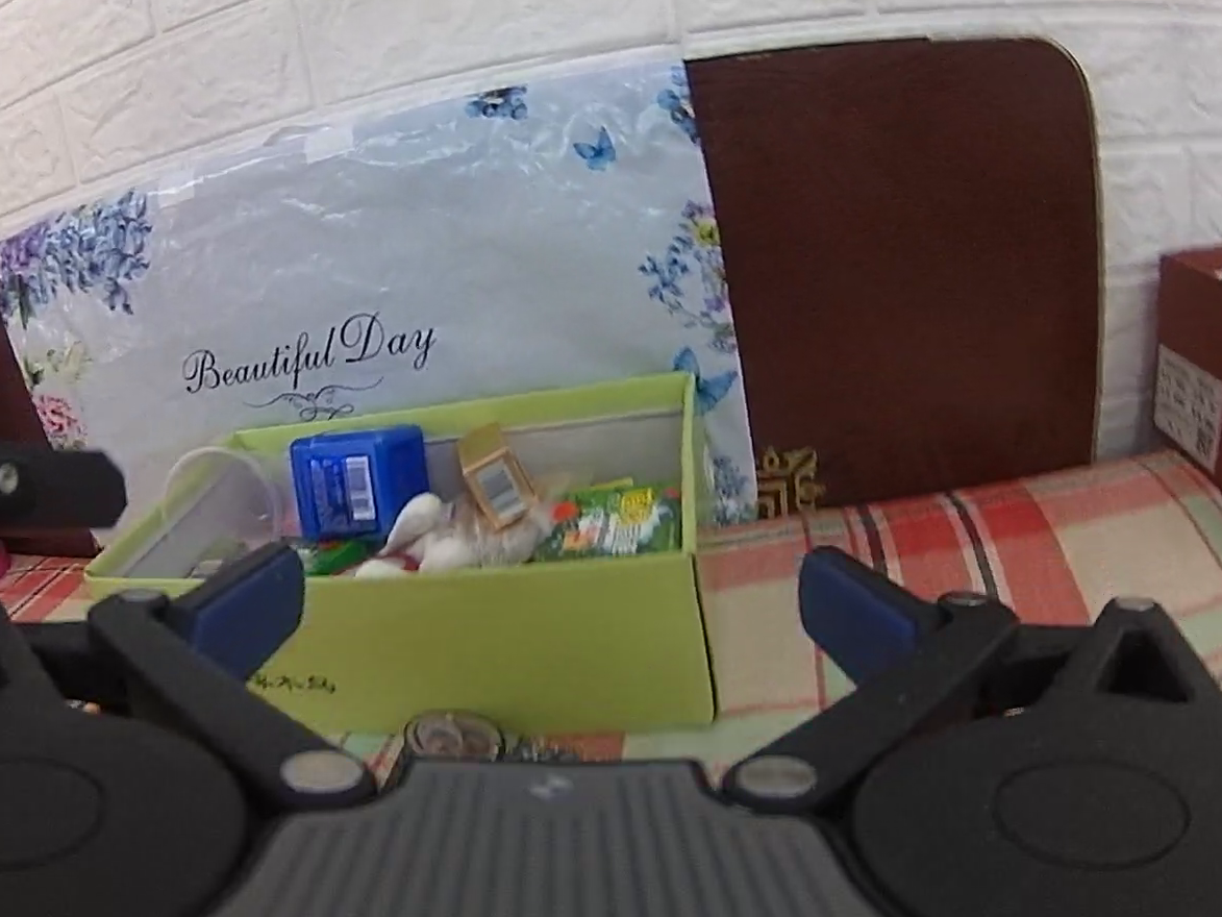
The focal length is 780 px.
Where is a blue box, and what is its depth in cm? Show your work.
Position in the image: (351, 484)
Edges: (295, 491), (427, 477)
Size in the image = sqrt((427 - 295)^2 + (491 - 477)^2) = 133 px
Physical size ≈ 7.0 cm
Distance from the camera = focal length * physical size / size in the image = 780 * 7.0 / 133 = 41.1 cm
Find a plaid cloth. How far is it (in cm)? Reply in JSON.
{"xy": [1145, 525], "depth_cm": 29.5}
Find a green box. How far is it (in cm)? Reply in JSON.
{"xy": [543, 648], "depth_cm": 27.2}
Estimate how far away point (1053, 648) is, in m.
0.07
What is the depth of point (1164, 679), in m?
0.06
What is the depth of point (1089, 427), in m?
0.36
